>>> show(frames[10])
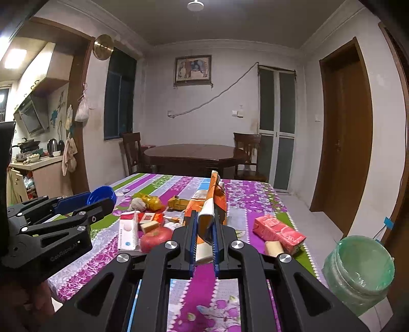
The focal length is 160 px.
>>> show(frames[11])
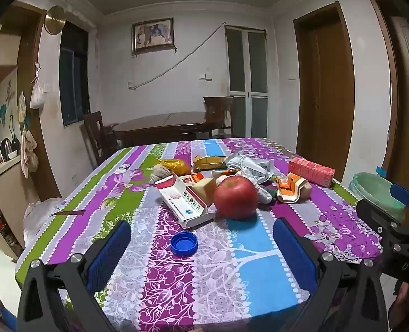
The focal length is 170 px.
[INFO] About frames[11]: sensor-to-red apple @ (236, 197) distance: 0.26 m
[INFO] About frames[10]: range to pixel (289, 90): 2.02 m
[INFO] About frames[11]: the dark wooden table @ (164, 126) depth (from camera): 1.24 m
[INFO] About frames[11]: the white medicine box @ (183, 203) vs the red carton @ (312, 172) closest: the white medicine box
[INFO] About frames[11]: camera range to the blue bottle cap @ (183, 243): 0.24 m
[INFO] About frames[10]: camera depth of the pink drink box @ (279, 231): 0.31 m
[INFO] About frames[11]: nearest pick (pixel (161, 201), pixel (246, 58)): pixel (161, 201)
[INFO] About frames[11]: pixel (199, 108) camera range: 2.32 m
